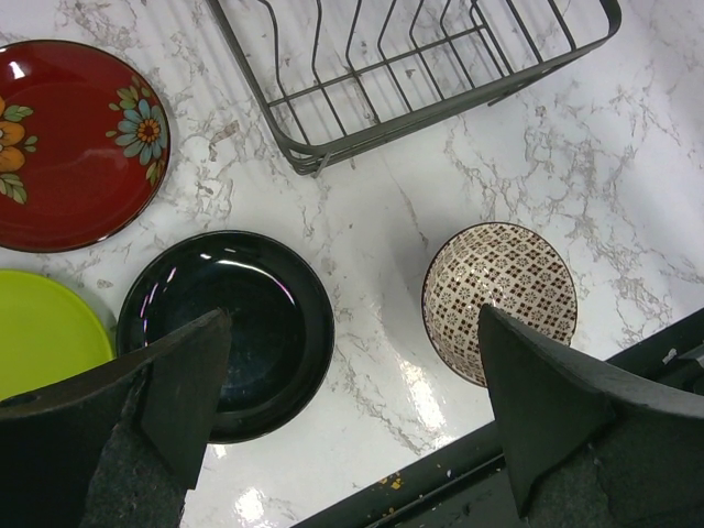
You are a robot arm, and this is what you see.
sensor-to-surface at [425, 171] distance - 370 millimeters.
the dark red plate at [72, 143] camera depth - 318 millimeters.
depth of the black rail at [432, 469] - 339 millimeters.
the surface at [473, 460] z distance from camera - 346 millimeters.
